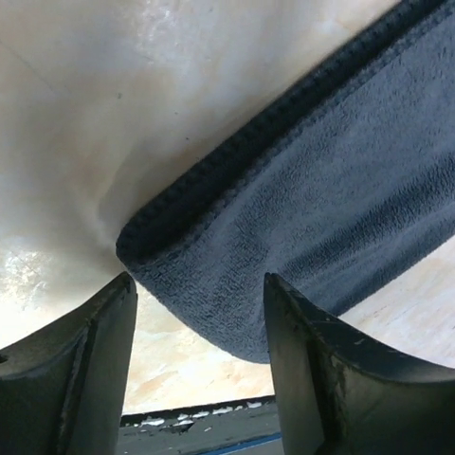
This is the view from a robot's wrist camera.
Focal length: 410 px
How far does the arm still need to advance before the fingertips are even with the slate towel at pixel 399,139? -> It's 1.7 inches.
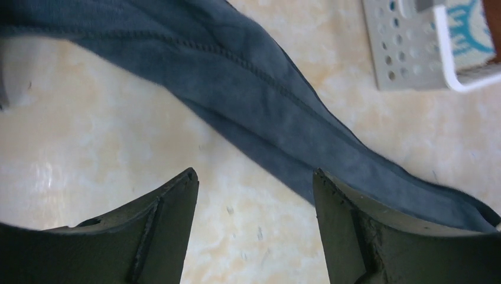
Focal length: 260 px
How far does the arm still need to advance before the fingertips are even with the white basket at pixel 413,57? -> It's 4.2 inches.
